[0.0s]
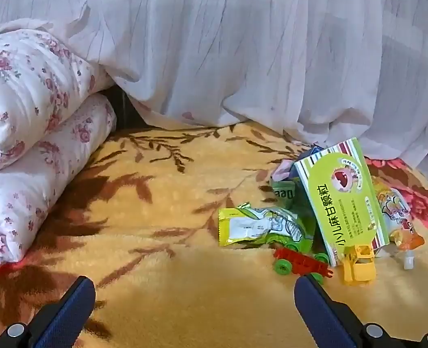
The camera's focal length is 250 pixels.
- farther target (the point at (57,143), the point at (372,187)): the point at (57,143)
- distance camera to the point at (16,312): 164 millimetres
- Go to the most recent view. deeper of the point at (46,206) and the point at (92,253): the point at (46,206)
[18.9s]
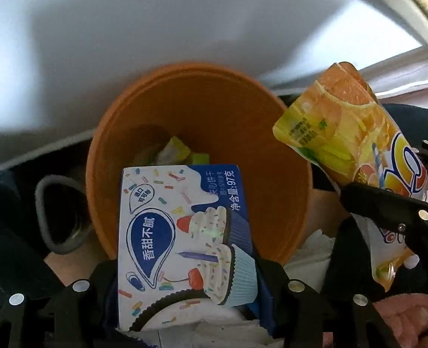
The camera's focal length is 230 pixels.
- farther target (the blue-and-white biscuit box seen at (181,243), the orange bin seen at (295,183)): the orange bin
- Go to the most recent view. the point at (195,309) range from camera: 65 millimetres
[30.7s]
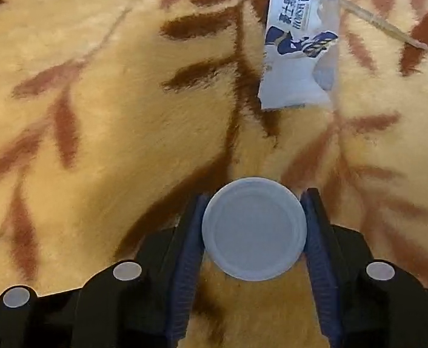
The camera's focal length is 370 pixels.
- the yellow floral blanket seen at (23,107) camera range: 189 millimetres
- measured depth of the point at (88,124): 183 millimetres
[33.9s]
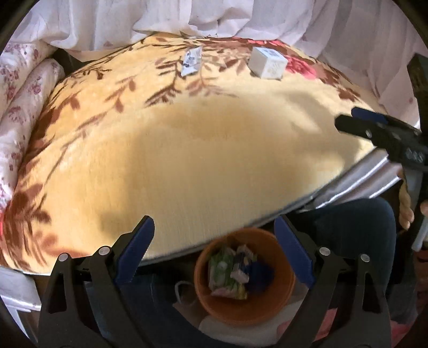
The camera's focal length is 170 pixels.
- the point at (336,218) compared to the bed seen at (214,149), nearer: the bed seen at (214,149)
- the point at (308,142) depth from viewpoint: 183 millimetres
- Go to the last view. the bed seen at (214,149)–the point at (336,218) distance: 371 millimetres
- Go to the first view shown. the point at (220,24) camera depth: 523 millimetres
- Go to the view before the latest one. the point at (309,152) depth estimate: 173 millimetres
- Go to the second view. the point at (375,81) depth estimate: 378 millimetres
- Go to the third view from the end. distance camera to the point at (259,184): 328 millimetres
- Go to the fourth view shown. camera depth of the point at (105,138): 167 millimetres
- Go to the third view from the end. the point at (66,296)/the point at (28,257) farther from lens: the point at (28,257)
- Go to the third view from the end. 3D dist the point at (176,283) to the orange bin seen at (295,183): 227 millimetres
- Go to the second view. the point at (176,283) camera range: 69 millimetres
